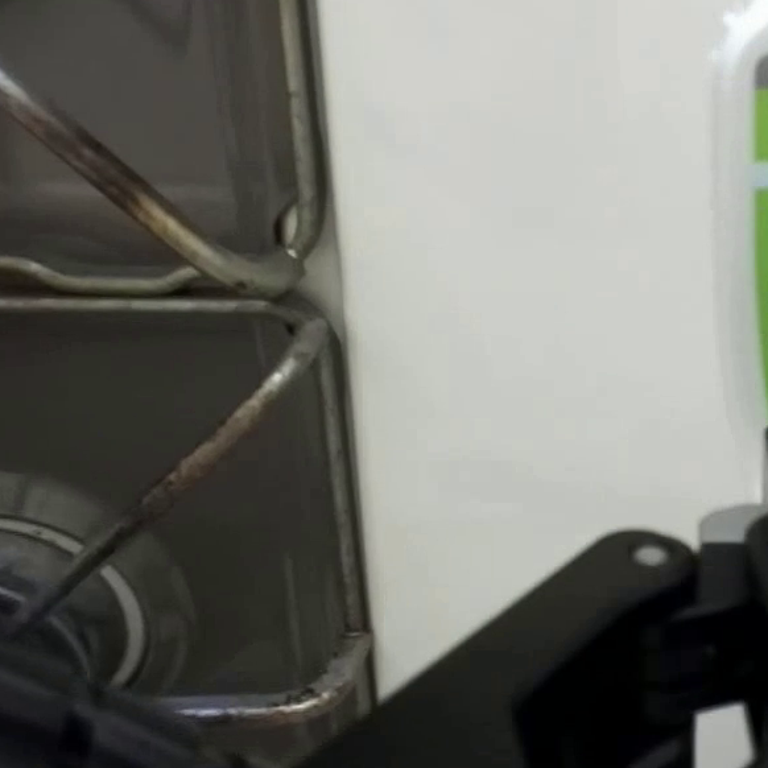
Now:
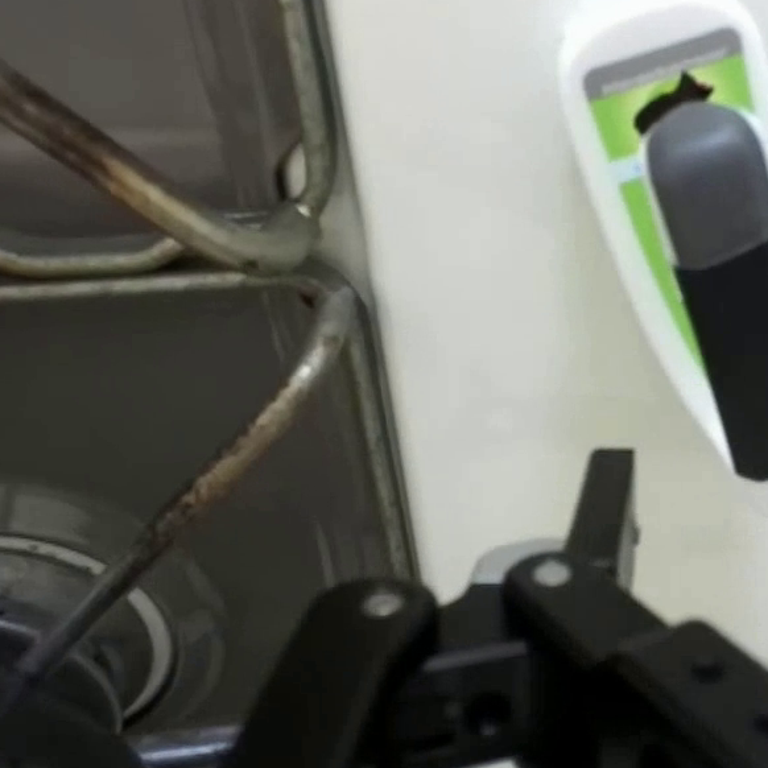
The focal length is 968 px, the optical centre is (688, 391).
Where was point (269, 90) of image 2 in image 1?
[276, 159]
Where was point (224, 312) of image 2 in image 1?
[221, 336]
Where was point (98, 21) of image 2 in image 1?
[148, 99]
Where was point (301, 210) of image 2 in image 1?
[290, 253]
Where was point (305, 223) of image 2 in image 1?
[292, 262]
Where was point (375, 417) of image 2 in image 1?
[336, 433]
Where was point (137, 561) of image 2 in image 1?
[122, 529]
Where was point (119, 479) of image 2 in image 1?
[117, 477]
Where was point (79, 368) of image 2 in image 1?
[97, 377]
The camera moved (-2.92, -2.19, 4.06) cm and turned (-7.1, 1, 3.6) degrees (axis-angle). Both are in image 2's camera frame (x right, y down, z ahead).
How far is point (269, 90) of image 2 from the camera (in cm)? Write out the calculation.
Match in image 1: (276, 159)
Lens distortion: small
With the camera's turn undone = (276, 159) rotated by (7.1, -1, -3.6) degrees = (222, 54)
Shift in x = 222 - 269 = -47 px
Pixels from centre = 222 - 688 = -466 px
Depth = (focal length × move right - pixels from centre × move ahead) / shift = (968 × (-2.92) - (-466) × 4.06) / (-47) = (-2826.56 - (-1891.96)) / (-47) = -934.6 / (-47) = 19.9 cm
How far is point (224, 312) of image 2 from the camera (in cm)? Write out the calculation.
Match in image 1: (221, 336)
Lens distortion: small
With the camera's turn undone = (221, 336) rotated by (7.1, -1, -3.6) degrees = (187, 244)
Shift in y = 244 - 312 = -68 px
Pixels from centre = 244 - 391 = -147 px
Depth = (focal length × move down - pixels from centre × move ahead) / shift = (968 × (-2.19) - (-147) × 4.06) / (-68) = (-2119.92 - (-596.82)) / (-68) = -1523.1 / (-68) = 22.4 cm
